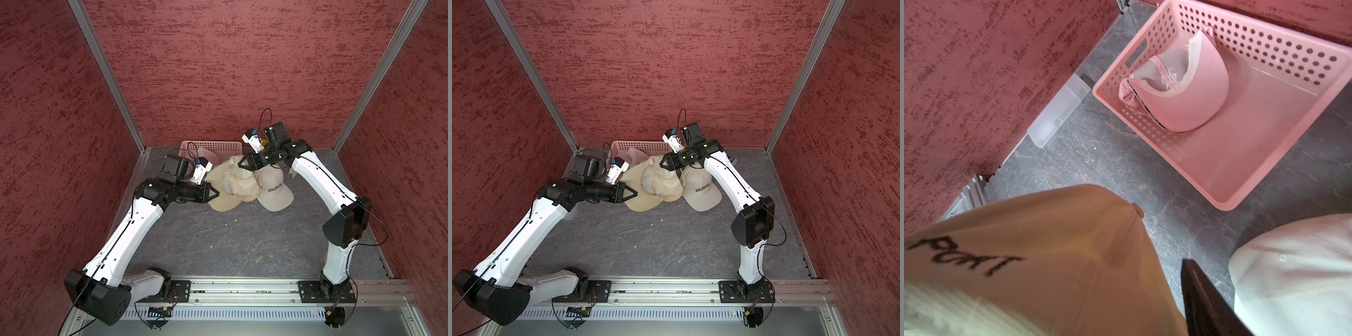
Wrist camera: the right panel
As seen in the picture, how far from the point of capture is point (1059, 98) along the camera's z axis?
0.531m

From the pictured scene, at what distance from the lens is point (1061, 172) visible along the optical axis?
0.491m

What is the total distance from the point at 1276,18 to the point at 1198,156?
27.0cm

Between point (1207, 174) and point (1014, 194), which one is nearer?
point (1207, 174)

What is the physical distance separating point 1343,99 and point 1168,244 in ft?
1.168

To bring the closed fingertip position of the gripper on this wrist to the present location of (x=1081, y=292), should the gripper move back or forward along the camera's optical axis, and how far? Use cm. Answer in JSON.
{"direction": "back", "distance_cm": 2.5}

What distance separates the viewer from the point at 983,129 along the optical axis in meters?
0.582

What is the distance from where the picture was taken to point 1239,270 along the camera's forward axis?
256mm

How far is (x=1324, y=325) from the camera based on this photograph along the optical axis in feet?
0.533

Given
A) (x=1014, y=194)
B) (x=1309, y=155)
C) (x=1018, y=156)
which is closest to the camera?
(x=1309, y=155)

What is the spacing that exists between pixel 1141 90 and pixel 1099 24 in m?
0.397

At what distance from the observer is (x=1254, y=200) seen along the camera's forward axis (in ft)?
0.982

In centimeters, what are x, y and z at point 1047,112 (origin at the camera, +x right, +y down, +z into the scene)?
(-22.6, -14.6, 53.7)

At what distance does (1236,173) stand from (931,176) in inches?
31.40

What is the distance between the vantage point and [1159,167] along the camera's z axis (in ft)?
1.257

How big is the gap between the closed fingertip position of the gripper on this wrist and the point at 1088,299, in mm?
32

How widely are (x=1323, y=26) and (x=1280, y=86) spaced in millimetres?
95

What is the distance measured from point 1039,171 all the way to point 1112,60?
349mm

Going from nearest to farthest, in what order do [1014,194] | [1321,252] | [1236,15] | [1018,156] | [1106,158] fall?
[1321,252] < [1236,15] < [1106,158] < [1014,194] < [1018,156]

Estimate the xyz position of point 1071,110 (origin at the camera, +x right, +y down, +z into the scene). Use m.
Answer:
(-0.154, -0.149, 0.526)

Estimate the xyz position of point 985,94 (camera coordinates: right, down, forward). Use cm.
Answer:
(-39.2, -19.1, 53.1)

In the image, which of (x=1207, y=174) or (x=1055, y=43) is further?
(x=1055, y=43)

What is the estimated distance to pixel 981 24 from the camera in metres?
0.447

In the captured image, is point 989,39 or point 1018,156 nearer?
point 989,39

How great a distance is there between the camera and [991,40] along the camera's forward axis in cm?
47.3

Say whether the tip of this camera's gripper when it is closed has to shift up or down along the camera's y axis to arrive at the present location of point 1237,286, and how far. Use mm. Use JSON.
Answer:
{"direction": "down", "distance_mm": 105}

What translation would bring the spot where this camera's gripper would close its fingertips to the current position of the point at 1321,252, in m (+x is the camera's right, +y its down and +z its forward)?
(0.187, 0.030, 0.084)
